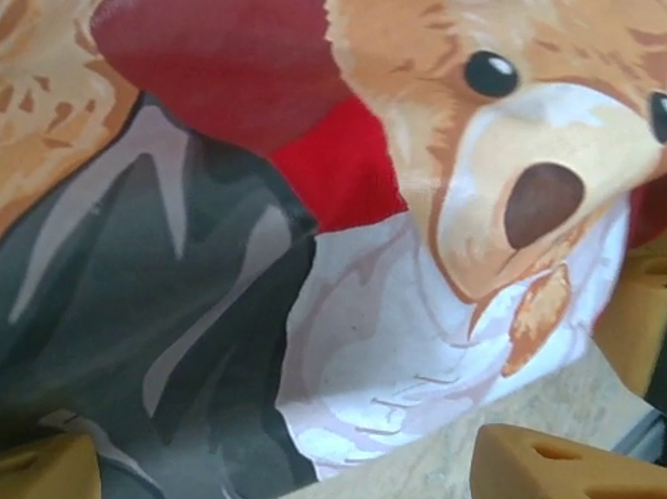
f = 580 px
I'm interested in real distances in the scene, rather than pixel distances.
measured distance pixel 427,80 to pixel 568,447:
5.6 cm
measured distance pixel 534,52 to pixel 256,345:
6.5 cm
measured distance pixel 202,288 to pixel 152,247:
1.0 cm
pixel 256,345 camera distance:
8.9 cm
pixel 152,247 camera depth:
7.3 cm
